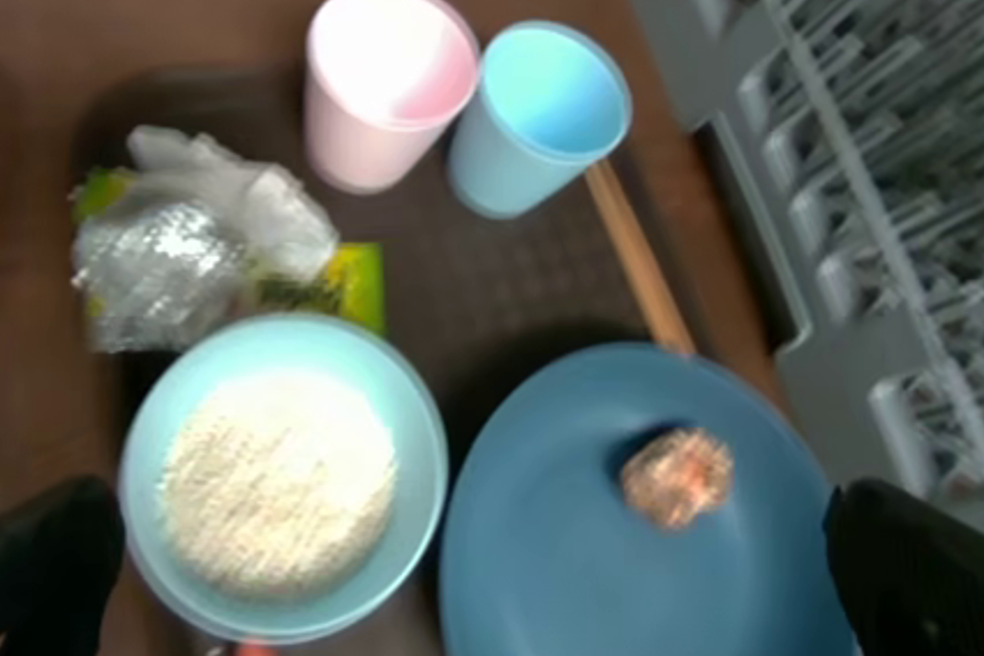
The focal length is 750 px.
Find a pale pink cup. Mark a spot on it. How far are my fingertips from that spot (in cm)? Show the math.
Where the fingertips would meet: pixel (473, 518), depth ~ 9.5 cm
Pale pink cup: pixel (391, 42), depth ~ 36.2 cm
Ahead = object depth - fingertip depth = 36.2 - 9.5 = 26.7 cm
Right of the fingertips ~ -4.2 cm
Down from the fingertips ~ -13.5 cm
Straight-line distance = sqrt(ahead**2 + right**2 + down**2) = sqrt(26.7**2 + (-4.2)**2 + (-13.5)**2) = 30.2 cm
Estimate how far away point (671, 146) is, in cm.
48.6
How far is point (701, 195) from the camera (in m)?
0.478
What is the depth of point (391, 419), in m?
0.314
